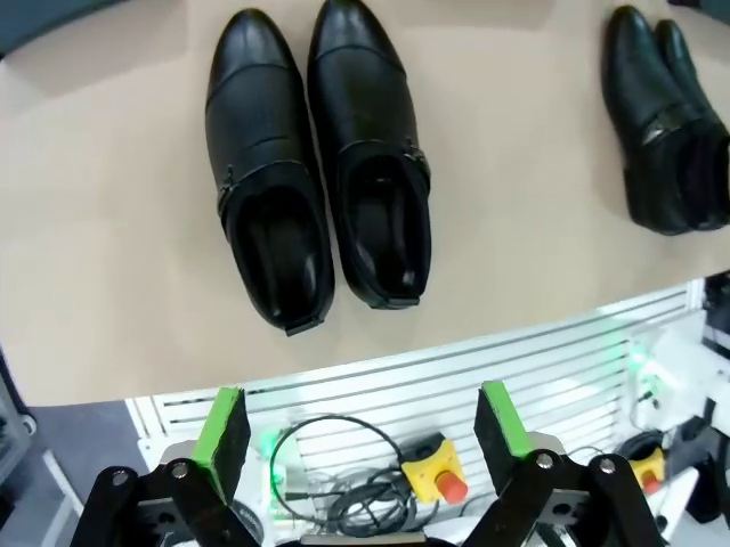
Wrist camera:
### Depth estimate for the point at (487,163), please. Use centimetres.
38.4

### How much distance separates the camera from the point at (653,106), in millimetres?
335

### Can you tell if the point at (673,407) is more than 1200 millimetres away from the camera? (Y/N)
N

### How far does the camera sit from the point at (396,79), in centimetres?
31.0

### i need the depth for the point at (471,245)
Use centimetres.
39.9

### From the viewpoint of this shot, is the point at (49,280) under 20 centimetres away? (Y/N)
N

